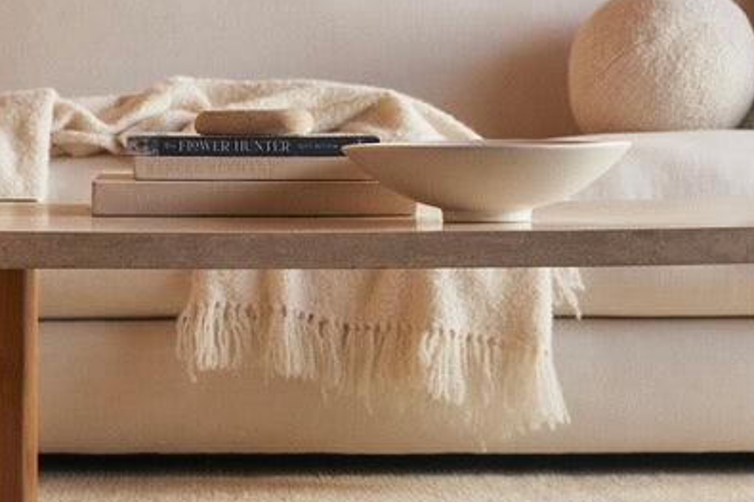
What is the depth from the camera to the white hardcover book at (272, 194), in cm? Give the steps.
Opposite edges: (89, 201), (413, 201)
True size parallel to the image plane ~ 30.0 cm
Apparent size = 413 - 89 = 324 px
Focal length ~ 1830 px
Depth = focal length * true size / apparent size = 1830 * 30.0 / 324 = 169.4 cm
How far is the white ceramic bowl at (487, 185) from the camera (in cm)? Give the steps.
Opposite edges: (344, 154), (631, 148)
True size parallel to the image plane ~ 24.9 cm
Apparent size = sqrt((631 - 344)**2 + (154 - 148)**2) = 287 px
Depth = focal length * true size / apparent size = 1830 * 24.9 / 287 = 158.8 cm
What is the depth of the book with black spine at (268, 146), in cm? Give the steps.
Opposite edges: (125, 143), (379, 142)
True size parallel to the image plane ~ 23.7 cm
Apparent size = sqrt((379 - 125)**2 + (143 - 142)**2) = 254 px
Depth = focal length * true size / apparent size = 1830 * 23.7 / 254 = 170.8 cm
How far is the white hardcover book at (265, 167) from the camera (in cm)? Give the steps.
Opposite edges: (131, 167), (358, 167)
True size parallel to the image plane ~ 21.1 cm
Apparent size = 358 - 131 = 227 px
Depth = focal length * true size / apparent size = 1830 * 21.1 / 227 = 170.1 cm
